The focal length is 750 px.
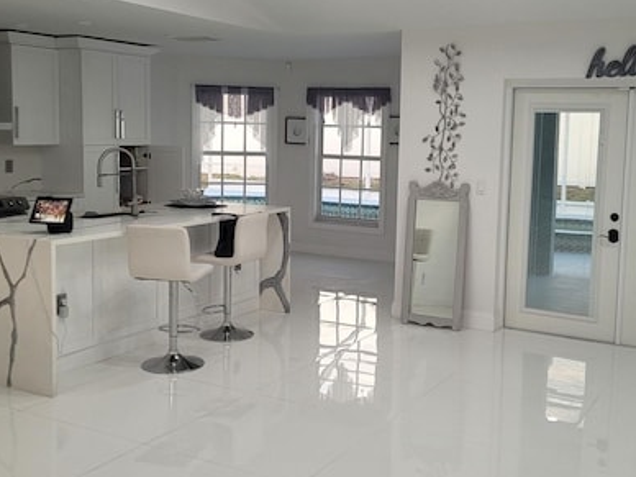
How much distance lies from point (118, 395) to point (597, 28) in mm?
4256

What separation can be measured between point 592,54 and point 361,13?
1.83 metres

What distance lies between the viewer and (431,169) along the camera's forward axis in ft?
20.8

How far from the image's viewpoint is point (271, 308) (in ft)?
22.2

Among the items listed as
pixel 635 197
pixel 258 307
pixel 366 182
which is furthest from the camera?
pixel 366 182

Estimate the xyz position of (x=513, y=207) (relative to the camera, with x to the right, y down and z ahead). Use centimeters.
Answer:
(164, -26, 620)

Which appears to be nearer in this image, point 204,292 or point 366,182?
point 204,292

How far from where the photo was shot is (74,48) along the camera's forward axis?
24.4ft

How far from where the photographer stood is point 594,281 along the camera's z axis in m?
5.94

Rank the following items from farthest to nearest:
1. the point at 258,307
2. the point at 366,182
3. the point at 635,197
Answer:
the point at 366,182 → the point at 258,307 → the point at 635,197

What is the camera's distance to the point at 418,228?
638cm

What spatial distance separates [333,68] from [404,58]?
3064 mm

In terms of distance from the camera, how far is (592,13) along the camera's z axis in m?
5.35

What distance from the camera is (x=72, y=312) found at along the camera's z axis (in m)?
5.08

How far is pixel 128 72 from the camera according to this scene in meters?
8.00

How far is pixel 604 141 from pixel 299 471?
11.9 feet

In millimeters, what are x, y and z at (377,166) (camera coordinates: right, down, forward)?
(750, -903, 9310)

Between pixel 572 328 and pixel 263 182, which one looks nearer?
pixel 572 328

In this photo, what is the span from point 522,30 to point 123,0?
3020 millimetres

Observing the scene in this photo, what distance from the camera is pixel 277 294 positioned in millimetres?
6647

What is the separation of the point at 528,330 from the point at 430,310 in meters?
0.83

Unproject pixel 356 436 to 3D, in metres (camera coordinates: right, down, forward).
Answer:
(0.21, 1.06, 4.07)

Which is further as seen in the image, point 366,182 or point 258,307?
point 366,182
